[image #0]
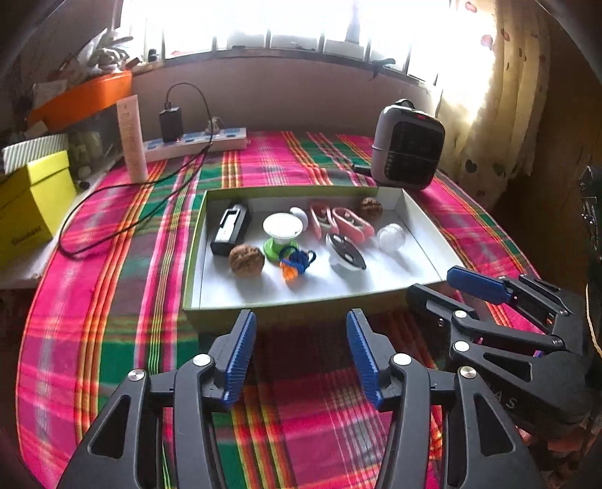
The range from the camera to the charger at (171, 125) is 34 cm.
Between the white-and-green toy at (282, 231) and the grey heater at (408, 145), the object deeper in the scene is the grey heater.
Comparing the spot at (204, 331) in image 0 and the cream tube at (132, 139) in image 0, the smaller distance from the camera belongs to the spot at (204, 331) in image 0.
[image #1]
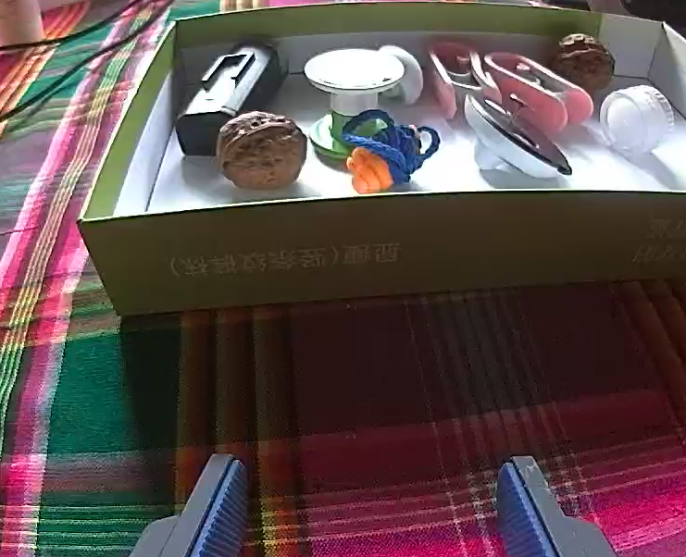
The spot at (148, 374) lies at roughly 15 cm from the camera.
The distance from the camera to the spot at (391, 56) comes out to 22 cm.
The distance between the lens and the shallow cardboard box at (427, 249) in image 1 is 15 cm.
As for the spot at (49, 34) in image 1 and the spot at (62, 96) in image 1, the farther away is the spot at (49, 34) in image 1.
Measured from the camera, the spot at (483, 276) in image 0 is 13 cm away.
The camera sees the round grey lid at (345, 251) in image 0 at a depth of 20 cm.
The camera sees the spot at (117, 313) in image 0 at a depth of 15 cm.
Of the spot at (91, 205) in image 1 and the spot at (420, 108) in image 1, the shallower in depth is the spot at (91, 205) in image 1.
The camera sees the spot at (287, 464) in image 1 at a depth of 13 cm.
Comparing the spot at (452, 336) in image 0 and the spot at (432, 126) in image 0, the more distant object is the spot at (432, 126) in image 0.
